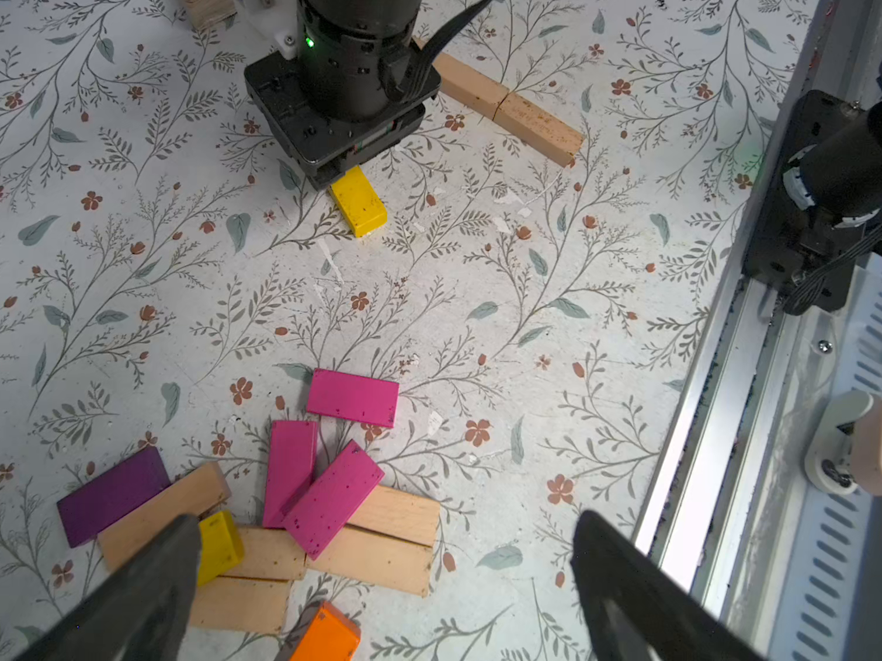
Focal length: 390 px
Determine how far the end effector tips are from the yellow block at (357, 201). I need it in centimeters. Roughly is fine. Distance is 25 cm.
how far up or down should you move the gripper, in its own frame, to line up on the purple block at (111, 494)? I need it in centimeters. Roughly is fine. You'd move 12 cm down.
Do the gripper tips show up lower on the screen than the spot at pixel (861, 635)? No.
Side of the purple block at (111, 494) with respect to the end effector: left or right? Confirmed: left.
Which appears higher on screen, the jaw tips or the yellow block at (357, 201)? The yellow block at (357, 201) is higher in the photo.
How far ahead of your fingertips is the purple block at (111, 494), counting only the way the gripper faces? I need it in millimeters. It's 108 mm.
